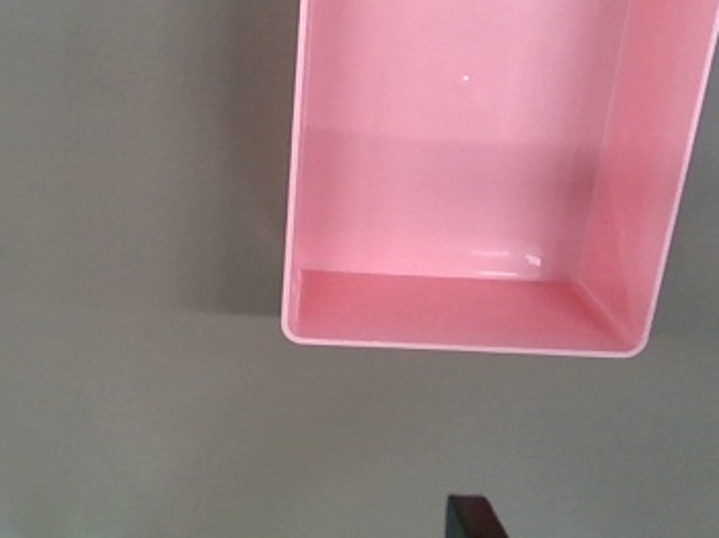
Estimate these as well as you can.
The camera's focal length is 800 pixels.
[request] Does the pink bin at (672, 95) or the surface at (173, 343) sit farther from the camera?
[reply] The surface at (173, 343)
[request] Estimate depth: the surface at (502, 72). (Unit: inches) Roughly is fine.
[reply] 22 inches
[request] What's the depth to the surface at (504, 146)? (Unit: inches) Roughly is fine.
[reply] 23 inches
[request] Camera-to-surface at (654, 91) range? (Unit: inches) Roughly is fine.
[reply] 21 inches
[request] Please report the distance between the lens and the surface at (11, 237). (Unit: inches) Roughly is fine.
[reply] 23 inches
